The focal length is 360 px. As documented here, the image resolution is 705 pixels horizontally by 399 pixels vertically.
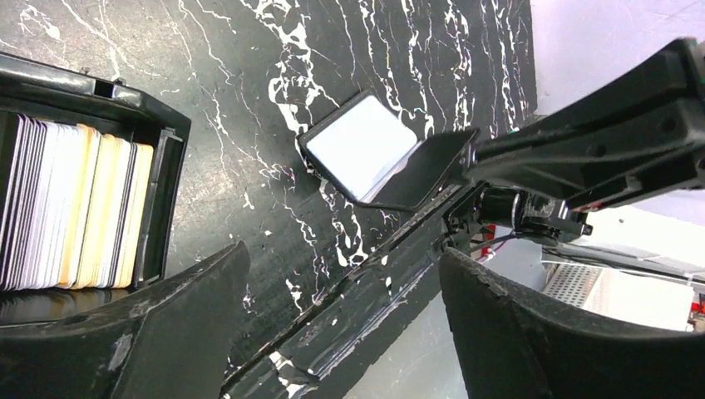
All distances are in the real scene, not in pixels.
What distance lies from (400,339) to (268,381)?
193 millimetres

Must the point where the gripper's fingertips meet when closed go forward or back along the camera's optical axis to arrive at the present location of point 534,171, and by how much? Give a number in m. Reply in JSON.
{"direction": "forward", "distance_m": 0.069}

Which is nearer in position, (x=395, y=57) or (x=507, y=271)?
(x=395, y=57)

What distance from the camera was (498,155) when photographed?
0.221 meters

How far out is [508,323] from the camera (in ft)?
0.256

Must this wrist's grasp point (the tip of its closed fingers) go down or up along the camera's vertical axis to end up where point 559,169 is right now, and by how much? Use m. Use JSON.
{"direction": "up", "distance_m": 0.037}

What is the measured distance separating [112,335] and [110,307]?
0.080 feet

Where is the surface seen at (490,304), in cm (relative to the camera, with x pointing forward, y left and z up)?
(8.7, -3.5, -2.5)

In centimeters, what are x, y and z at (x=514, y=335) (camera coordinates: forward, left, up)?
(7.5, -3.5, -2.8)

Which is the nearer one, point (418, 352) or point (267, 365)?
point (267, 365)

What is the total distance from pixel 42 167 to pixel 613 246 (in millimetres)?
561

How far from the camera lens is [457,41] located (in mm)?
493

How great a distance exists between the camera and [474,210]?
550 millimetres

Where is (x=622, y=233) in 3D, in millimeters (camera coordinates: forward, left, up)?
(438, -341, -37)

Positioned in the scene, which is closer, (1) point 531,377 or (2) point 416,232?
(1) point 531,377

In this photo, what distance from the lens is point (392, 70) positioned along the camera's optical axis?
416mm

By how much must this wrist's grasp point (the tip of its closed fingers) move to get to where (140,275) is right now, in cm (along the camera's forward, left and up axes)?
(7.4, 12.6, -2.8)

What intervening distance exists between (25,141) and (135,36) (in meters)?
0.107

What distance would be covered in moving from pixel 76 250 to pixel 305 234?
19.3cm

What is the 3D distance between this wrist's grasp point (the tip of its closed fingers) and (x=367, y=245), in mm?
269

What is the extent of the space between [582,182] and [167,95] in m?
0.285

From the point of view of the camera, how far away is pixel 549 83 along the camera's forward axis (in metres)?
0.668

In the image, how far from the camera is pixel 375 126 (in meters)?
0.379

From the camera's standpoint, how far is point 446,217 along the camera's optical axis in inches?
20.12

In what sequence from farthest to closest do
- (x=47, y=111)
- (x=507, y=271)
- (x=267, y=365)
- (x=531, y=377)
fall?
1. (x=507, y=271)
2. (x=267, y=365)
3. (x=47, y=111)
4. (x=531, y=377)

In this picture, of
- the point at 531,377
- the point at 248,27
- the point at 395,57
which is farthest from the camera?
the point at 395,57

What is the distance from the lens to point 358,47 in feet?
1.239
